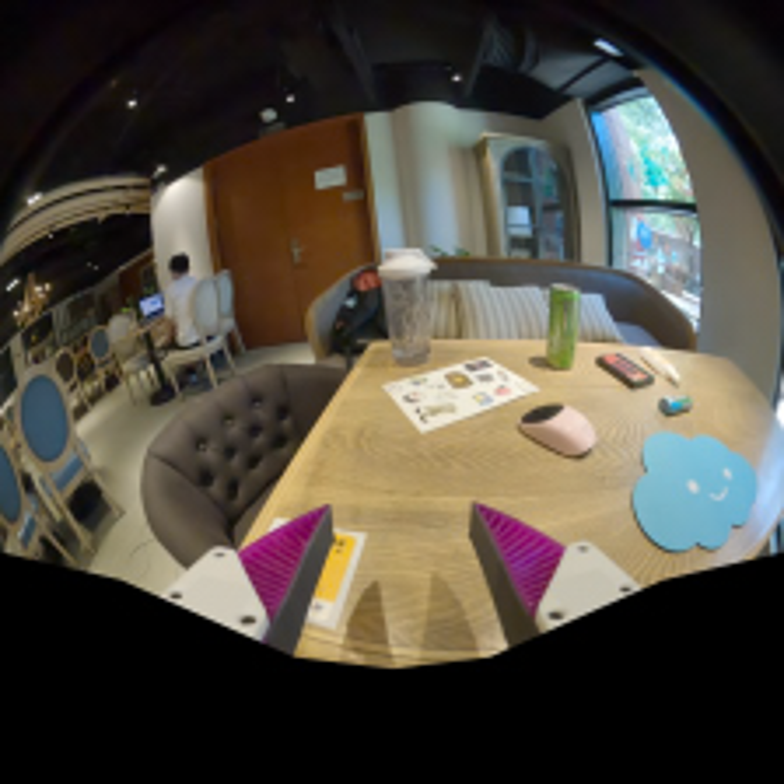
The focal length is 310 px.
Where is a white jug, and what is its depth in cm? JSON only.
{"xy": [407, 306], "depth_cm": 52.5}
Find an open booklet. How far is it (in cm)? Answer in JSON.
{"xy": [453, 393], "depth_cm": 47.5}
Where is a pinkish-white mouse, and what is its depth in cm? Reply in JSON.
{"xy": [558, 432], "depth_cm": 32.2}
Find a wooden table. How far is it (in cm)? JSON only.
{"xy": [439, 484], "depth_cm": 31.2}
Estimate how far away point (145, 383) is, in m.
2.723
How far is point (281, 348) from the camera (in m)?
3.195
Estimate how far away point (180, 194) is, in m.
2.381
